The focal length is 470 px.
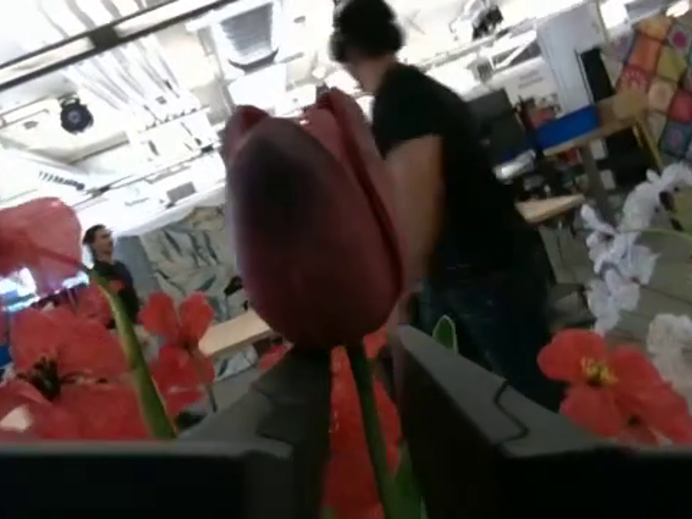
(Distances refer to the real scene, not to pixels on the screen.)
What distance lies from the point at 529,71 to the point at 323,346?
202.54 inches

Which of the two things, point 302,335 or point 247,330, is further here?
point 247,330

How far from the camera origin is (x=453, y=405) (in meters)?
0.072

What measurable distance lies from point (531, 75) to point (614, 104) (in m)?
1.262

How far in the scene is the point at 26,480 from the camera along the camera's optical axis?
0.110 ft

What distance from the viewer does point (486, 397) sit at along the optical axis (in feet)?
0.234

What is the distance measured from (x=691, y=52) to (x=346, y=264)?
5.810 meters

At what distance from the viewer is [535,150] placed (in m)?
3.170

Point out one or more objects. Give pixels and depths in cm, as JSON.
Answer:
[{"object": "dark red tulip", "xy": [310, 216], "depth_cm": 8.9}]

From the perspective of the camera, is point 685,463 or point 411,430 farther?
point 411,430

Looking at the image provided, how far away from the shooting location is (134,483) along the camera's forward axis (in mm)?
34

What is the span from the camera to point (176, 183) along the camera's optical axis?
465.5 centimetres

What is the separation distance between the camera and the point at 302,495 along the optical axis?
0.068 m

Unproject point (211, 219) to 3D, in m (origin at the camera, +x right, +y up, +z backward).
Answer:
(-1.382, 0.405, -4.708)

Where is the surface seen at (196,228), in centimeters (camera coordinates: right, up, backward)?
(-153.0, 31.7, -470.2)

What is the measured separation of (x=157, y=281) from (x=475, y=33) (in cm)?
393.9

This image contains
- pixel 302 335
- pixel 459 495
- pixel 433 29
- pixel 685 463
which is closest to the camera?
pixel 685 463

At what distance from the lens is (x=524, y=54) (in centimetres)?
456.1
